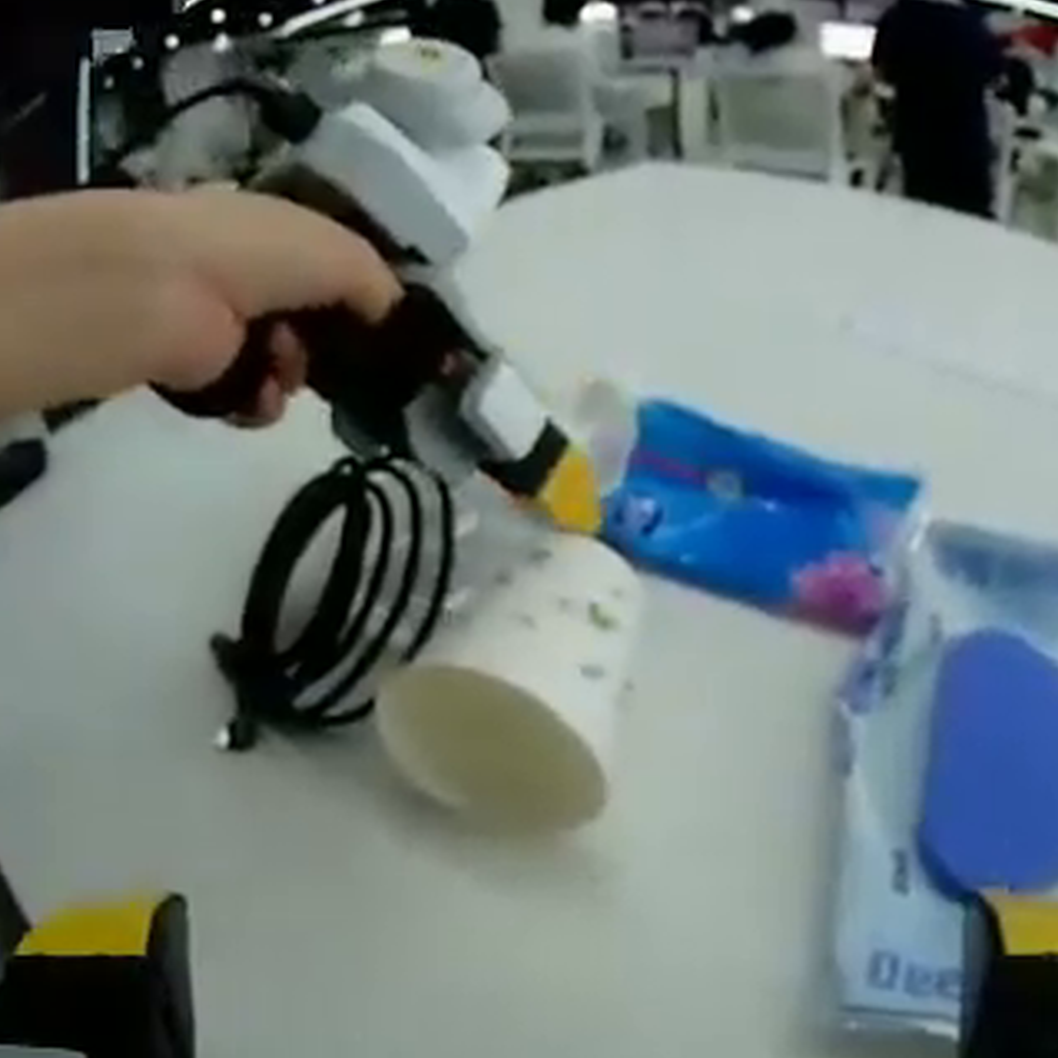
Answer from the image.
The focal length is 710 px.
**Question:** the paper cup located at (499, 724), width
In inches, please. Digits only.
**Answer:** 2.2

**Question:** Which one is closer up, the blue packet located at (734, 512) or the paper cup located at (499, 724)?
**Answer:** paper cup

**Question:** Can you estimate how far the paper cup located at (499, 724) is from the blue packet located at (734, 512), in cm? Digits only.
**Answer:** 15.6

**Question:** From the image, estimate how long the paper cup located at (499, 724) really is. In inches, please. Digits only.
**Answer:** 3.3

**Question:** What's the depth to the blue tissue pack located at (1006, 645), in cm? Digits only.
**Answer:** 23.1

